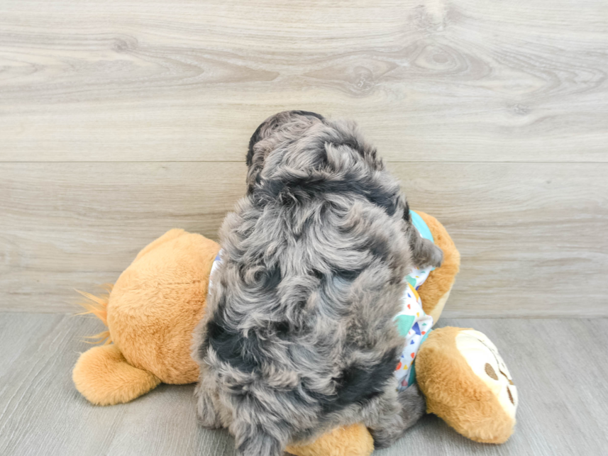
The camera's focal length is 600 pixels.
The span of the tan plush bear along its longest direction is 0.397 metres.
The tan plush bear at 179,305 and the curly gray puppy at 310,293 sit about 0.166 metres from each other.
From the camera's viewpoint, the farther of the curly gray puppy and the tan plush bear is the tan plush bear.
